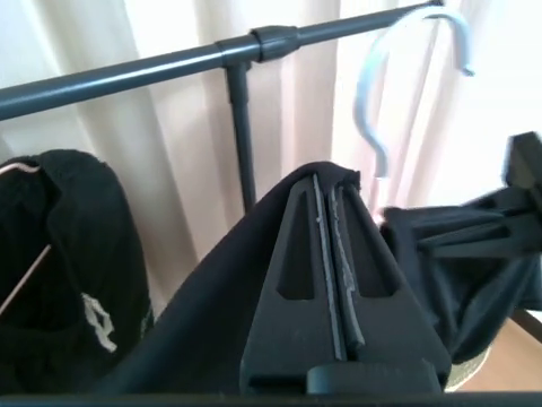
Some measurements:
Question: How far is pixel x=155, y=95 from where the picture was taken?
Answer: approx. 56.4 cm

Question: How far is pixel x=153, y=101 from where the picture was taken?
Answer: approx. 56.9 cm

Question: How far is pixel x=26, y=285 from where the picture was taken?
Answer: approx. 42.0 cm

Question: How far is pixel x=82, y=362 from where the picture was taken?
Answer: approx. 49.2 cm

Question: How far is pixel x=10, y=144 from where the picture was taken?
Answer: approx. 49.7 cm

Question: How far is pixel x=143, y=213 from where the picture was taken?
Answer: approx. 69.9 cm

